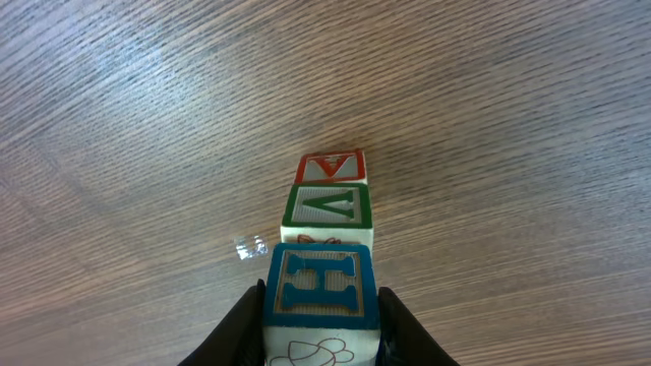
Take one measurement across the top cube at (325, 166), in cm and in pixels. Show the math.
Physical span ≈ 2.9 cm
Edges: (298, 166), (364, 166)
Span in pixels = 364 − 298 = 66 px
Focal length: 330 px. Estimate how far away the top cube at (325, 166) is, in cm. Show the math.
Distance = focal length × physical span / span in pixels = 330 × 2.9 / 66 = 14.5 cm
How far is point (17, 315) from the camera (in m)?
0.236
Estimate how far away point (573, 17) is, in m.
0.126
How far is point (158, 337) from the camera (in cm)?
23.7
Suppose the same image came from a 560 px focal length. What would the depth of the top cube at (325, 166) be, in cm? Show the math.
Distance = focal length × physical span / span in pixels = 560 × 2.9 / 66 = 24.6 cm
